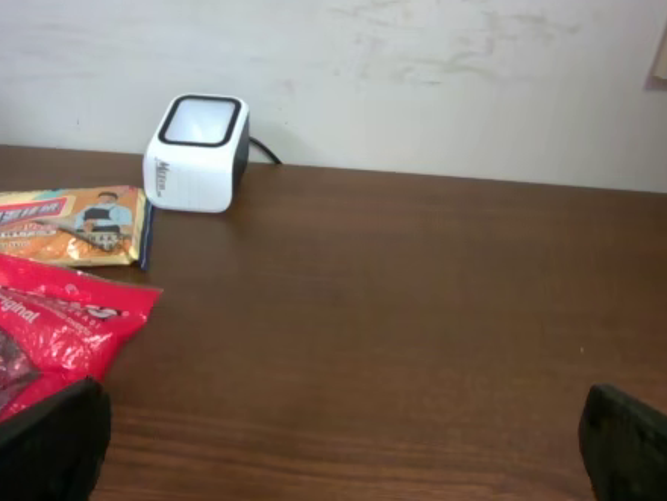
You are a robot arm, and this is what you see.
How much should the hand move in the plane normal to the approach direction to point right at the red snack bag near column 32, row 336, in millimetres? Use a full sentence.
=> The sideways and vertical offset from the gripper's axis to the red snack bag near column 32, row 336 is 178 millimetres to the left and 102 millimetres down.
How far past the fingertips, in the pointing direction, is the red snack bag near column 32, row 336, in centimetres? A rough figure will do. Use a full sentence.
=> Along the gripper's pointing direction, the red snack bag near column 32, row 336 lies ahead of the fingertips by 15 centimetres.
